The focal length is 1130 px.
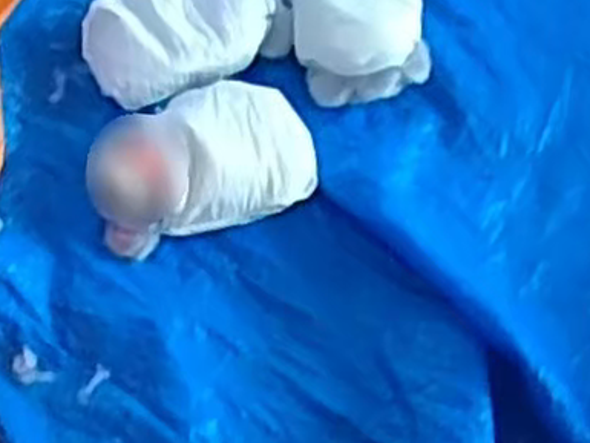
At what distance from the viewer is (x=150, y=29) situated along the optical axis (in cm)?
96.1

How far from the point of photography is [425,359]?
0.859m

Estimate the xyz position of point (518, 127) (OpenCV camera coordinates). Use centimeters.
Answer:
(19.1, -8.0, 99.6)

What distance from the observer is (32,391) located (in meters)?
0.844

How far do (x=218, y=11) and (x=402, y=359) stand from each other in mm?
342

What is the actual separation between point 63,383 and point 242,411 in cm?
14.1

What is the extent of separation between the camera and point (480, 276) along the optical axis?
0.904 metres

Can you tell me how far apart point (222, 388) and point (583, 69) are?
0.450 metres

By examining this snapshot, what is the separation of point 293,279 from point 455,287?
13.1cm

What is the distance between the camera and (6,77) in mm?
971

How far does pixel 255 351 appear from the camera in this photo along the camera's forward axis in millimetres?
873

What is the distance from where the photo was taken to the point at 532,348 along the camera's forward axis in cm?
86.0

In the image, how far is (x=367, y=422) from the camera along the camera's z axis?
0.825 meters

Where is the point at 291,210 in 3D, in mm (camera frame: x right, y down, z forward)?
(-3, -9, 948)

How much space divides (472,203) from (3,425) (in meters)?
0.418

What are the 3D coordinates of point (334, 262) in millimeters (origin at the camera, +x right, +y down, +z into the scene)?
(32, 34, 933)

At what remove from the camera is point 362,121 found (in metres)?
0.976
